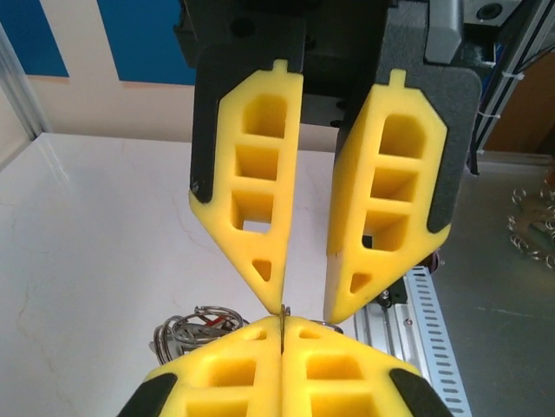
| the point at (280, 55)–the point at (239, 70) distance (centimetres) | 1.1 |
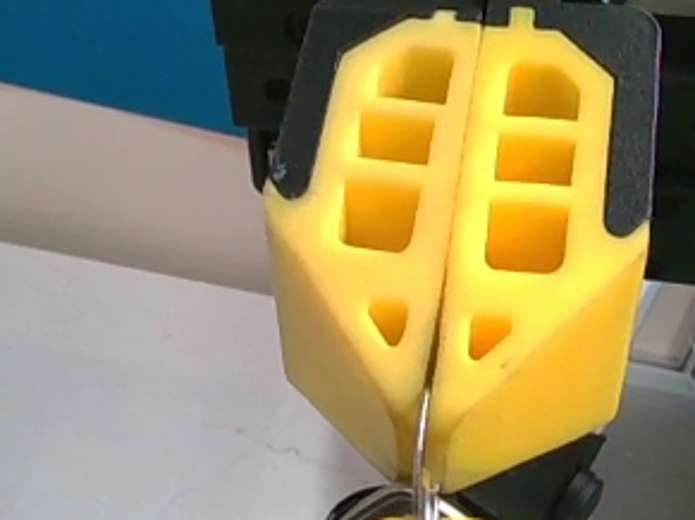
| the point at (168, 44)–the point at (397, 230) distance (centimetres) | 65.7 |
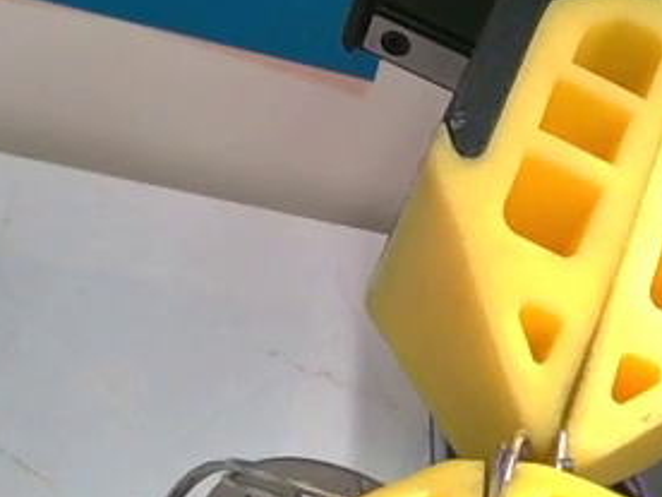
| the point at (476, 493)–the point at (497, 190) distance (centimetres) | 3.6 |
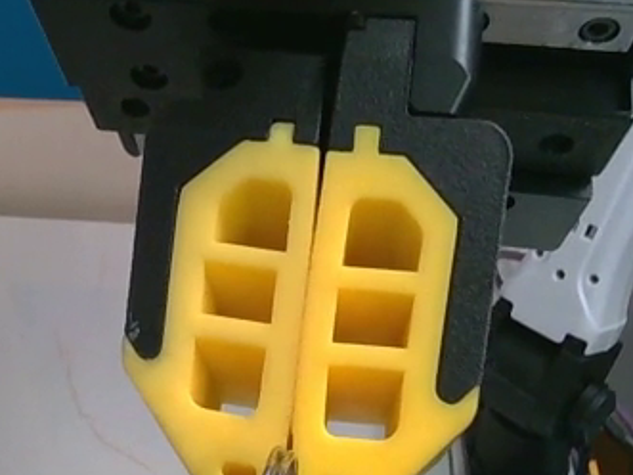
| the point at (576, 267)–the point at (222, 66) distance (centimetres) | 36.4 |
